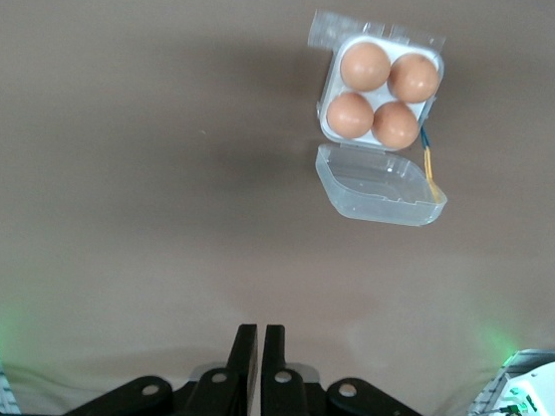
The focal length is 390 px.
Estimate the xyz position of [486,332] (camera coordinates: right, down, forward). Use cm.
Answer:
(35.6, 21.3, 64.8)

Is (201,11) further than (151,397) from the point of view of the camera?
Yes

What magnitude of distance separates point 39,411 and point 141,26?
2.101 ft

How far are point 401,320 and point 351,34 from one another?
0.44 meters

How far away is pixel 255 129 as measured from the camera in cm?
40.5

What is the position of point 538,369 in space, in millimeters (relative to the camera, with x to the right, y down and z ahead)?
(465, 289, 676)

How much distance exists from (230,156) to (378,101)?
0.536 feet

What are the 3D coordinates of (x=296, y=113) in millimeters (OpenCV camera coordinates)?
(20, -98, 399)

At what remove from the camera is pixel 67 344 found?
1.831ft

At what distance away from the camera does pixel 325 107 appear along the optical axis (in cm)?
37.1

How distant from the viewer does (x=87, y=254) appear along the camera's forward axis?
471 mm

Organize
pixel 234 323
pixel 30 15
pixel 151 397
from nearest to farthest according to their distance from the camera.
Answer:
pixel 151 397, pixel 30 15, pixel 234 323

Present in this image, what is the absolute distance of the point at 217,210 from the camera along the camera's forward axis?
0.46 m

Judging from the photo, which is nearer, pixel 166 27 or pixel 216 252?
pixel 166 27

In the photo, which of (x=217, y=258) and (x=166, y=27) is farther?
(x=217, y=258)

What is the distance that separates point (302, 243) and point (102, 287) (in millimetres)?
265

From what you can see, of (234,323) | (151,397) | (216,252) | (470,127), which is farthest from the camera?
(234,323)

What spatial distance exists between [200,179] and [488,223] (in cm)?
38.1

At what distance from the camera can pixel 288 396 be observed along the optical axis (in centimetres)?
10.9

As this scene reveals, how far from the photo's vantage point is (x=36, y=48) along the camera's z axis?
340mm

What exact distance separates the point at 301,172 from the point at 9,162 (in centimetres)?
30.4

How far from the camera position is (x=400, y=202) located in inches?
12.70

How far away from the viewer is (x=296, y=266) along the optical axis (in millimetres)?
519
